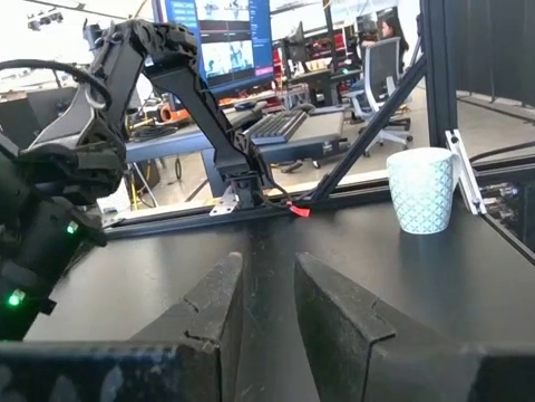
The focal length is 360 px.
Prompt: Estimate how far from the lens the lone white mug near <422, 190> is. Give it in m.
Response: 0.477 m

Prompt: longest dimension the lone white mug near <422, 190>
Give it in m.
Response: 0.125 m

